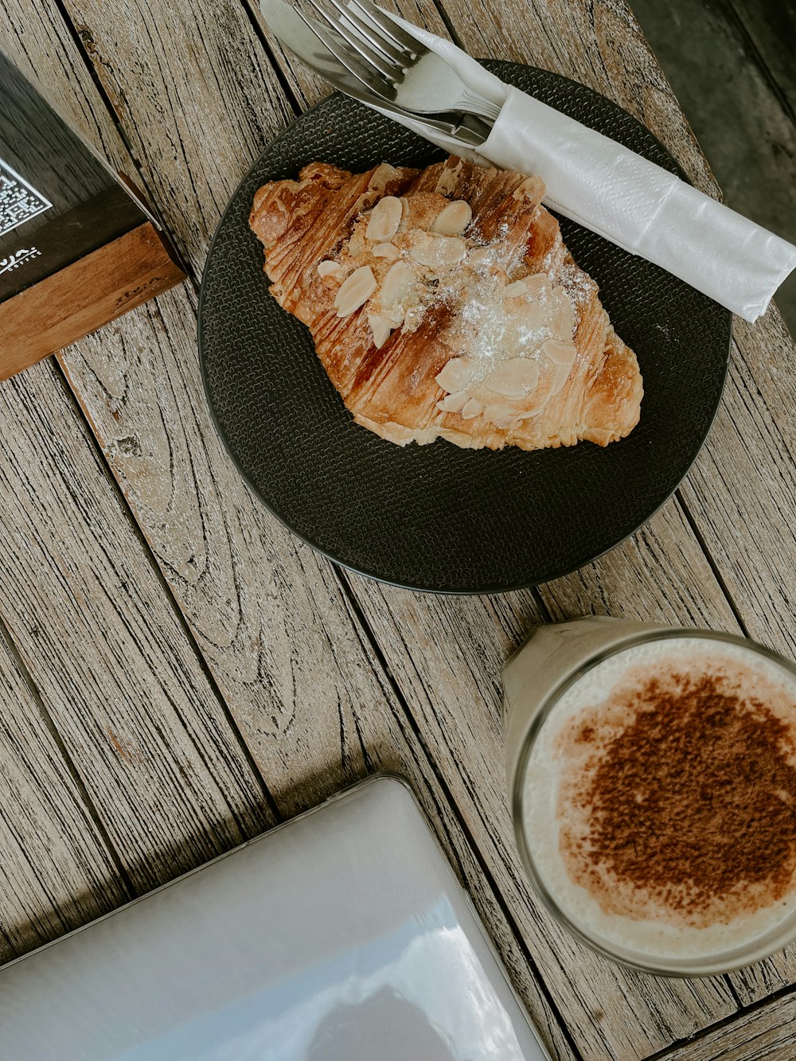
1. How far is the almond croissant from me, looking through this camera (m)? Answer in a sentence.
The distance between the lens and the almond croissant is 0.388m.
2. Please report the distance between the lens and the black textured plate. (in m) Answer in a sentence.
In camera coordinates, the black textured plate has a depth of 0.416m.
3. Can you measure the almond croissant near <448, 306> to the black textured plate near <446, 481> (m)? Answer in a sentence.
From the almond croissant near <448, 306> to the black textured plate near <446, 481> it is 0.071m.
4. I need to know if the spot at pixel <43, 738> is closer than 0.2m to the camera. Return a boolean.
false
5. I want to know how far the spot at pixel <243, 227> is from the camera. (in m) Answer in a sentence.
In camera coordinates, the spot at pixel <243, 227> has a depth of 0.402m.
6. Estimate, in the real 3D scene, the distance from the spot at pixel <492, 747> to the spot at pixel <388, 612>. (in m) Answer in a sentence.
From the spot at pixel <492, 747> to the spot at pixel <388, 612> it is 0.077m.
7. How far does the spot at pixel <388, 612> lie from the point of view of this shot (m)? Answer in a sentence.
The scene depth at the spot at pixel <388, 612> is 0.460m.
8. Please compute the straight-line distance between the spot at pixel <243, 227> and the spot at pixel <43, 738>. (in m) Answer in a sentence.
From the spot at pixel <243, 227> to the spot at pixel <43, 738> it is 0.241m.
